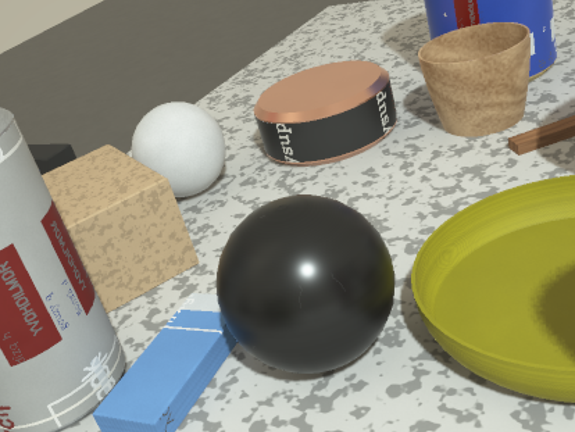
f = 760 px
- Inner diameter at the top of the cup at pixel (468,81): 0.057 m
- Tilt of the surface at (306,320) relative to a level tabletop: 77°
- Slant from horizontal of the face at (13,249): 90°
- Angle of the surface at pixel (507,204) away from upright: 8°
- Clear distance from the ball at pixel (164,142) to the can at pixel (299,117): 0.023 m
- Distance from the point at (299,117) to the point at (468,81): 0.094 m
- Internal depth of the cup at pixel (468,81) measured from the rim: 0.040 m
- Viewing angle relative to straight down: 63°
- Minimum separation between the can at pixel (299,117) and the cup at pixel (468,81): 0.022 m
